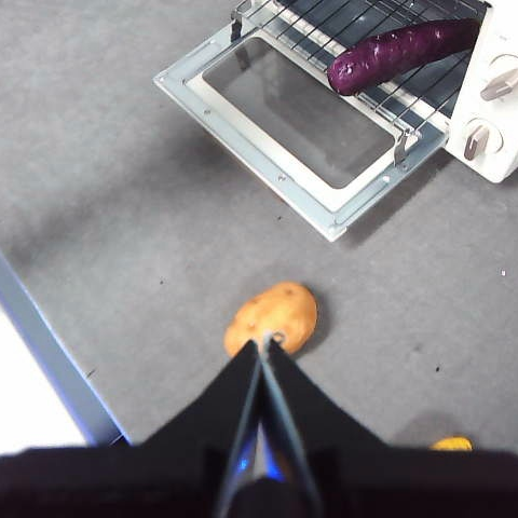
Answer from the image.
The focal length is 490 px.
How much does the dark purple eggplant located at (382, 56) measure along its longest side?
(1) 7.9 cm (2) 14.8 cm
2
How wide do my fingers need to spread to hold the dark purple eggplant located at (382, 56)?
(1) 5.7 cm (2) 3.6 cm
2
